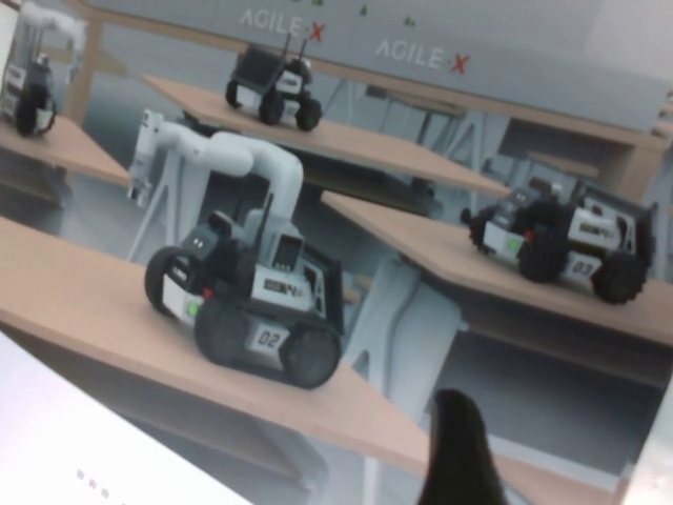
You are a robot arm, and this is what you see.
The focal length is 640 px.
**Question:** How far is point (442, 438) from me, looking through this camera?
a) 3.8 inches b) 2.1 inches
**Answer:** a) 3.8 inches

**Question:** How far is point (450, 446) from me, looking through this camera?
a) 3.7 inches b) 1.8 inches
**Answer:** a) 3.7 inches

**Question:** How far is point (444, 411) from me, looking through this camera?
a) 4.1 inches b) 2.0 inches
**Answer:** a) 4.1 inches

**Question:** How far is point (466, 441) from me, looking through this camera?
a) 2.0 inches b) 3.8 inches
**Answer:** b) 3.8 inches

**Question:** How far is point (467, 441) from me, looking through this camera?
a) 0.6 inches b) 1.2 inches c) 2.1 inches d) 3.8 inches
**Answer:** d) 3.8 inches

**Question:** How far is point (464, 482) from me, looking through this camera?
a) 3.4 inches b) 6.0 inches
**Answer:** a) 3.4 inches

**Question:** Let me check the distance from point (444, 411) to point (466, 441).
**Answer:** 0.4 inches

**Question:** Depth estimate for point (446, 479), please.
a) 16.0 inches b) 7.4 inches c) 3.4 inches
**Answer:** c) 3.4 inches

